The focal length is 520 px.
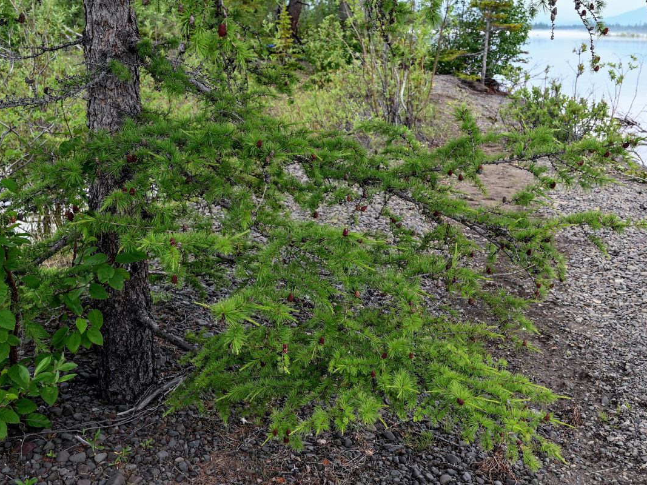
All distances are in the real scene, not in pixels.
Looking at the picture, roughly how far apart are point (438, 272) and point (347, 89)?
8433mm

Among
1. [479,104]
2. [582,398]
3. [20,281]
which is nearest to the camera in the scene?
[20,281]

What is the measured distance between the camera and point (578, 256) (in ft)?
20.3

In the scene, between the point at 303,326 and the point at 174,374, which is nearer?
the point at 303,326

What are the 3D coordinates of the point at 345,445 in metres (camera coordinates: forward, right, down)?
(3.18, 0.13, 1.24)

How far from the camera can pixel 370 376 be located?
7.40 ft

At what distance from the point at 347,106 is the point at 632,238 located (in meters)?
4.90

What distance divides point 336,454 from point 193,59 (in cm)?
453

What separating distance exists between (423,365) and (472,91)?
46.2 ft

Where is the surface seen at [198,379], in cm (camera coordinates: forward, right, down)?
(244, -59, 65)

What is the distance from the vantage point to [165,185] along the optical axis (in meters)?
2.15

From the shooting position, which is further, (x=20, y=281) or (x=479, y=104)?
(x=479, y=104)

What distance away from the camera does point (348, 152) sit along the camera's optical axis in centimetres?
247

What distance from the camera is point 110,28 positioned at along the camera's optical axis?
256 centimetres

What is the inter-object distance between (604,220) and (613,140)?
0.34 meters

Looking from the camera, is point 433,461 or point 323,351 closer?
point 323,351

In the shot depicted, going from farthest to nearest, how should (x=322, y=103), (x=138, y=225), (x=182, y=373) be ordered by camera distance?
1. (x=322, y=103)
2. (x=182, y=373)
3. (x=138, y=225)

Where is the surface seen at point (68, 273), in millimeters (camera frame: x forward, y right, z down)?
(2368, -1186, 145)

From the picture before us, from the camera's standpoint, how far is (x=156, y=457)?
8.90 ft

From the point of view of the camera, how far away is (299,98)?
9.81 meters

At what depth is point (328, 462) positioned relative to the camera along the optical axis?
9.84ft

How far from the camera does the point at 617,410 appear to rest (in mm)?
3929

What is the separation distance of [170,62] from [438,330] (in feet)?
6.45
